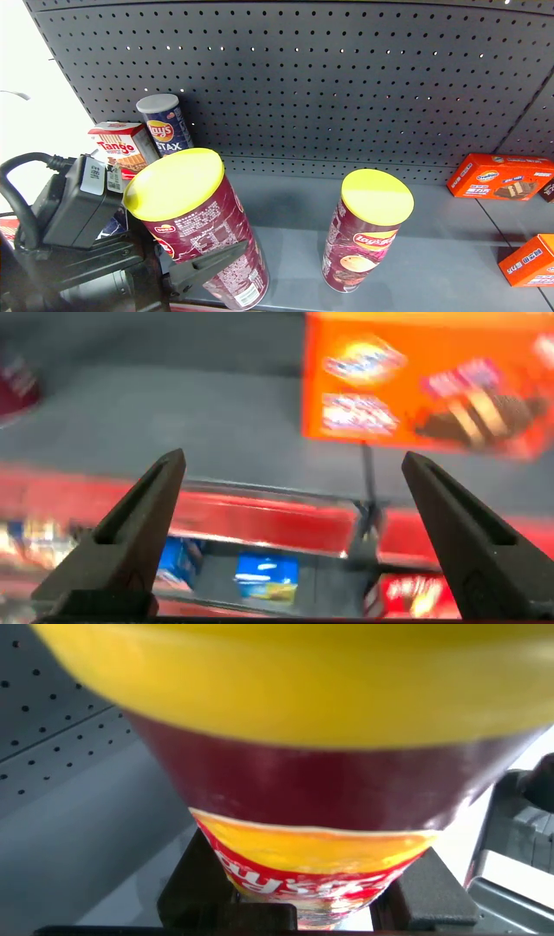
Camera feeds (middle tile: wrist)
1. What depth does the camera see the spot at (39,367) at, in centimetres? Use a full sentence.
Looking through the camera, the spot at (39,367) is about 31.1 centimetres away.
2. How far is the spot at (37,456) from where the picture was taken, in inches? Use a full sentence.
The spot at (37,456) is at a depth of 9.1 inches.
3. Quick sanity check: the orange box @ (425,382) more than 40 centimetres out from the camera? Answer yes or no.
no
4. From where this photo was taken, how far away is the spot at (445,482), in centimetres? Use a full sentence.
From the viewpoint of this photo, the spot at (445,482) is 10.0 centimetres away.
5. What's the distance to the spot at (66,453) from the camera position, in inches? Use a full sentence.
Along the camera's viewing axis, the spot at (66,453) is 9.2 inches out.
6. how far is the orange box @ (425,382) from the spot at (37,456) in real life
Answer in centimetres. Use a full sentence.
The spot at (37,456) and the orange box @ (425,382) are 30.2 centimetres apart.
